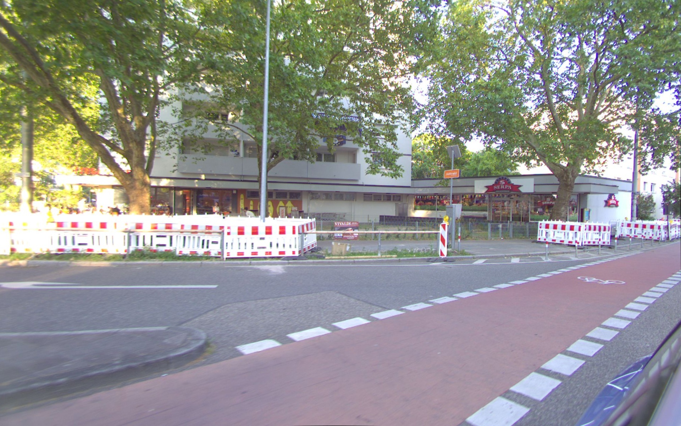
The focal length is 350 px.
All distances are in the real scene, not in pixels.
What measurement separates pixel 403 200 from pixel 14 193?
28607mm

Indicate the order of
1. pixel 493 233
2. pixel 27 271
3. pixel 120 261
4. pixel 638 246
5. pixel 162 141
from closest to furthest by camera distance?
pixel 27 271
pixel 120 261
pixel 638 246
pixel 493 233
pixel 162 141

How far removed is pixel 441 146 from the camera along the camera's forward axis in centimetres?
2485

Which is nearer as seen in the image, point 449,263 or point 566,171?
point 449,263

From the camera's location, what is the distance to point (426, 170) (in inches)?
2801

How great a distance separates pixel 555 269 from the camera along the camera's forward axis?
366 inches

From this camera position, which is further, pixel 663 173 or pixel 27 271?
pixel 663 173

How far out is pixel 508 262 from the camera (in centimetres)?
1068

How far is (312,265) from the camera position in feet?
31.9

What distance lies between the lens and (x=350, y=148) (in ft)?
107

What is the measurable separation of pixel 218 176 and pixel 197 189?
101 inches

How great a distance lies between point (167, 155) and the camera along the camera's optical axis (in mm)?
27482

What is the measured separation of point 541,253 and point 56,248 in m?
16.3

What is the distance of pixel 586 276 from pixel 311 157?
21390 mm

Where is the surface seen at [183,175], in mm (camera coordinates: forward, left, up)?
(27804, 12040, 2559)

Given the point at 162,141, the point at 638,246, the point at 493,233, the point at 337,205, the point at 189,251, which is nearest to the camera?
the point at 189,251

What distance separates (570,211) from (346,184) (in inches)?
670

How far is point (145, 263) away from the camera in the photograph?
30.6 feet

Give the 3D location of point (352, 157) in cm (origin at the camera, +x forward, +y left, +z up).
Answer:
(3307, -150, 464)

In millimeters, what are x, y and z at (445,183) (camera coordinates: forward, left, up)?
(27214, -8451, 1871)

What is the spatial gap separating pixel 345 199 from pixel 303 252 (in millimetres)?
21539

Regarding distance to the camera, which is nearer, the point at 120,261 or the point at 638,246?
the point at 120,261

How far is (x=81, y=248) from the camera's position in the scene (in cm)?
1015
